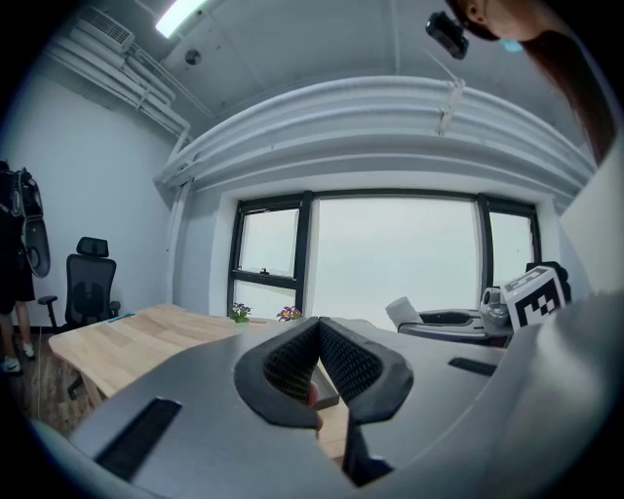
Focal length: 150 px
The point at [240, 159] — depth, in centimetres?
117.6 centimetres.
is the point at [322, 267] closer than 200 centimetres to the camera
Yes.
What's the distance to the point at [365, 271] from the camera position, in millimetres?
1196 millimetres.
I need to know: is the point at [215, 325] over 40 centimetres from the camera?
Yes.
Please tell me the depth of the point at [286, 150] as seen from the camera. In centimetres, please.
110.6 centimetres.
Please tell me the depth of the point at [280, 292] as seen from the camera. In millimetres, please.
1399 millimetres.
